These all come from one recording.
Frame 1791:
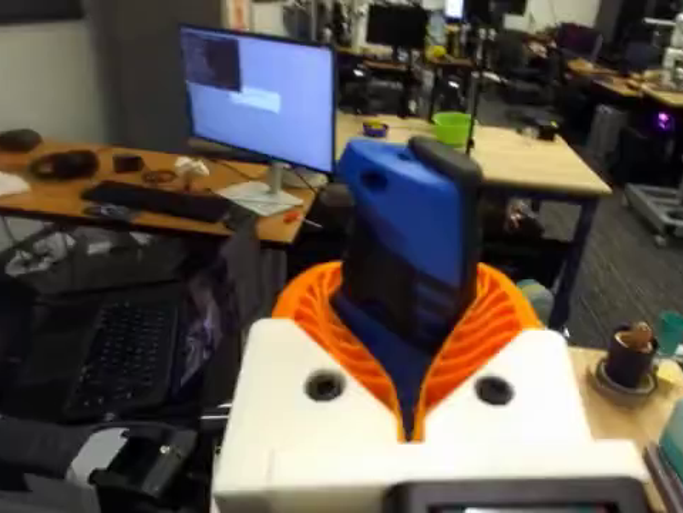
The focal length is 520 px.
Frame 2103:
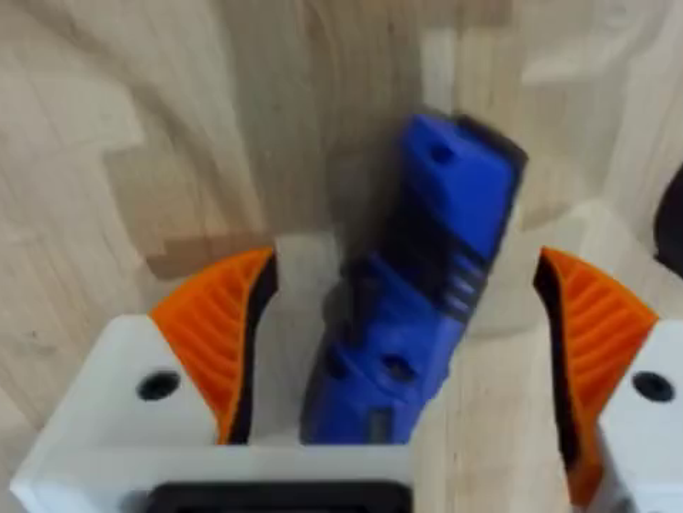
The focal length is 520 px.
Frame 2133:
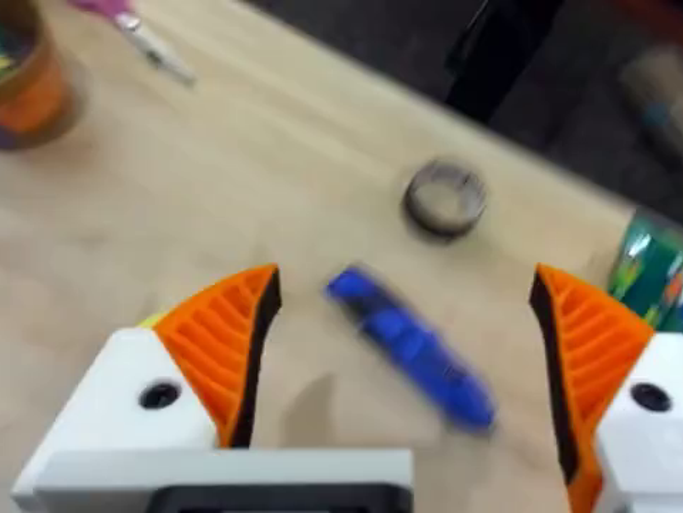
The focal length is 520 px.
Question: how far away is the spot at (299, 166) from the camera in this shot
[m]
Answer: Maybe 0.59 metres.

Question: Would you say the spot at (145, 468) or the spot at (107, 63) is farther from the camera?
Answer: the spot at (107, 63)

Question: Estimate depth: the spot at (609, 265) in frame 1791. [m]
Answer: Approximately 3.26 metres.

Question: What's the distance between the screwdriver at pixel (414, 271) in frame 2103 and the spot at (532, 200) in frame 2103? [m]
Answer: ~0.07 metres

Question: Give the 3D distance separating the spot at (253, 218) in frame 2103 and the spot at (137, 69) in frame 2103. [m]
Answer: Estimated: 0.06 metres.

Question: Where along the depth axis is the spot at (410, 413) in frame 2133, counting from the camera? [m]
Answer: 0.51 metres.

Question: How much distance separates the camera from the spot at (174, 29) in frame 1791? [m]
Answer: Around 3.17 metres.

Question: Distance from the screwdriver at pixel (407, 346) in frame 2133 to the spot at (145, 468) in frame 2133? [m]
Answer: Roughly 0.41 metres in a straight line.

